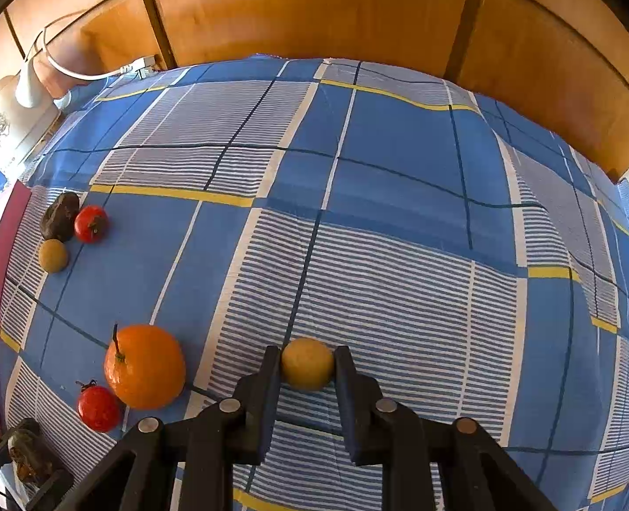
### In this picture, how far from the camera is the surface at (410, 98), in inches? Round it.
About 8 in.

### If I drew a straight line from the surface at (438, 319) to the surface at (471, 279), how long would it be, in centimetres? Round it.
~3 cm

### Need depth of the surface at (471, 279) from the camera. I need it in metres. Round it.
Close to 0.14 m.

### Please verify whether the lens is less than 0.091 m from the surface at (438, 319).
No

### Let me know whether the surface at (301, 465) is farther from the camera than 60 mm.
Yes

